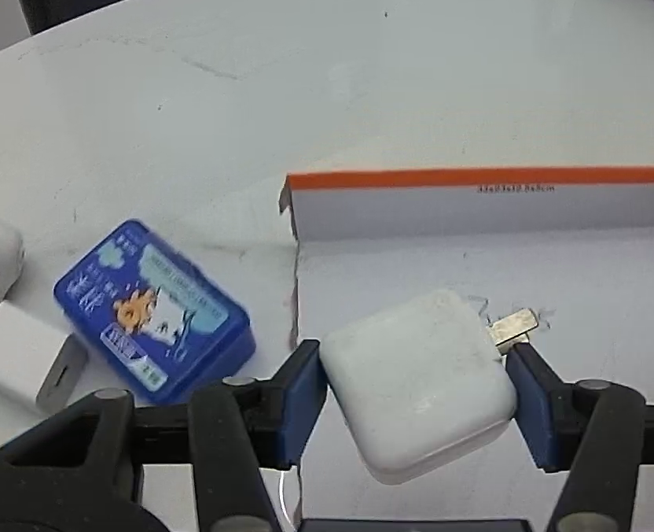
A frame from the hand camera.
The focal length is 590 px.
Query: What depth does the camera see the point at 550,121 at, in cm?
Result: roughly 35.2cm
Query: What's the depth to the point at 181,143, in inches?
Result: roughly 14.0in
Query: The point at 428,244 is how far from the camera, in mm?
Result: roughly 297mm
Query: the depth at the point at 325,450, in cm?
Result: roughly 24.5cm
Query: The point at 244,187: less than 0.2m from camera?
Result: no
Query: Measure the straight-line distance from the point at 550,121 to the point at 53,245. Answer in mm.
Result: roughly 316mm
